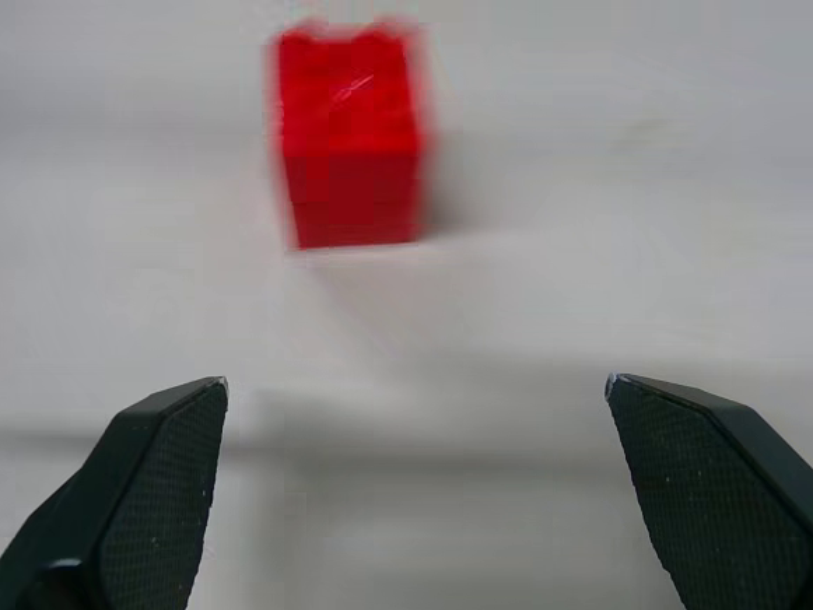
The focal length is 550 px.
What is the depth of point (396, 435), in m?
0.12
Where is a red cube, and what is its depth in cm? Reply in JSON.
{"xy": [350, 133], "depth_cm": 10.3}
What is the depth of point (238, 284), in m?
0.13
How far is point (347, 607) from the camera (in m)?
0.10
